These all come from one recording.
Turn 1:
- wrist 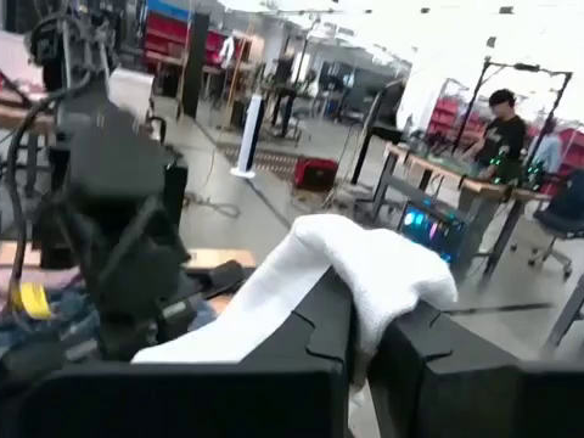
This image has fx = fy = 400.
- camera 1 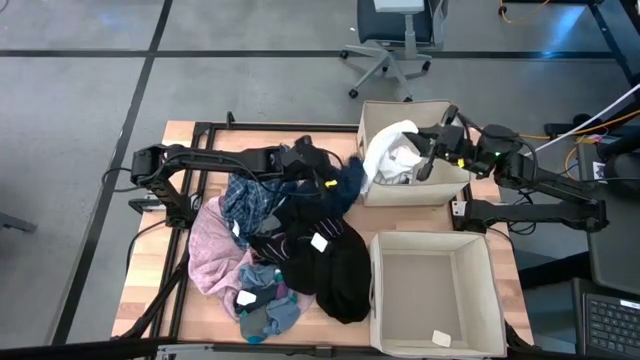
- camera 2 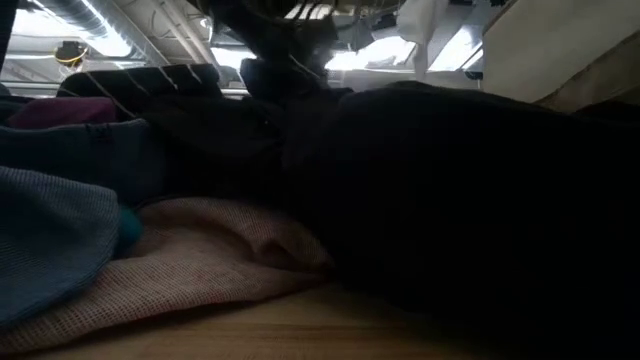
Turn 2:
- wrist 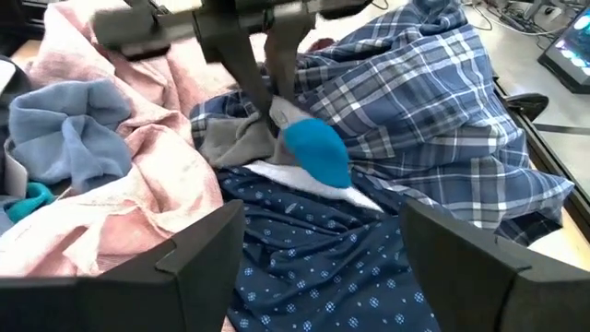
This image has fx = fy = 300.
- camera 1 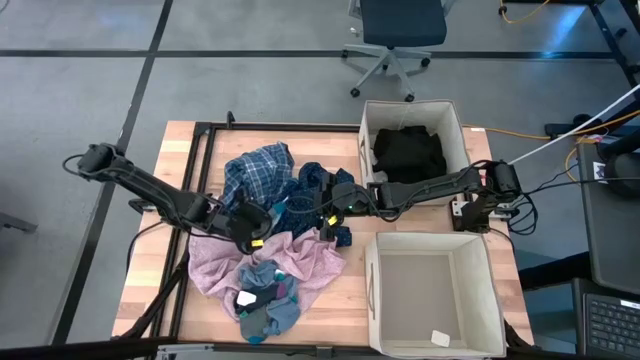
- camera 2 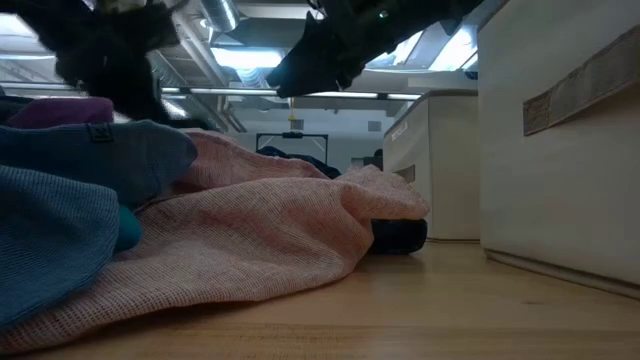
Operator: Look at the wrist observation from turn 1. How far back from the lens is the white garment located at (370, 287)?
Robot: 0.3 ft.
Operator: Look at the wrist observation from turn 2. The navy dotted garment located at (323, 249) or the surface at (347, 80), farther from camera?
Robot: The surface at (347, 80).
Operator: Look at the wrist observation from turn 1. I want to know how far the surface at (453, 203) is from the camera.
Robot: 10.7 ft.
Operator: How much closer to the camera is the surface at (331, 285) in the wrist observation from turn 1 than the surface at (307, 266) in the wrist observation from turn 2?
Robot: 0.3 ft.
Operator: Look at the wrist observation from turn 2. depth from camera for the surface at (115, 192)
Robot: 0.7 ft.
